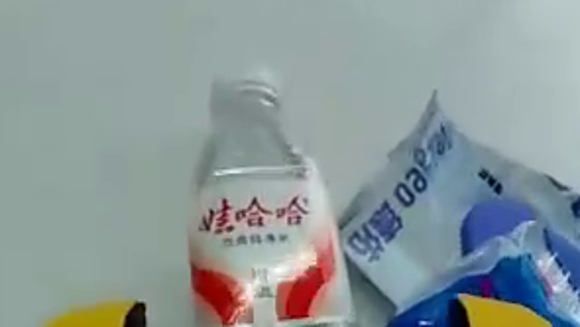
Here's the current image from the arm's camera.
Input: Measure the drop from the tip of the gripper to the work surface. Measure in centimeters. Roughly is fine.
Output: 4
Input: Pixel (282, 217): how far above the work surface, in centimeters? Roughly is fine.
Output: 6
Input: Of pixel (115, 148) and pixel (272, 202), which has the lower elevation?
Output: pixel (115, 148)
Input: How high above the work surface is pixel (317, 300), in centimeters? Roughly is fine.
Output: 5
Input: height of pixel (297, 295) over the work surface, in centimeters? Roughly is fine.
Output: 5
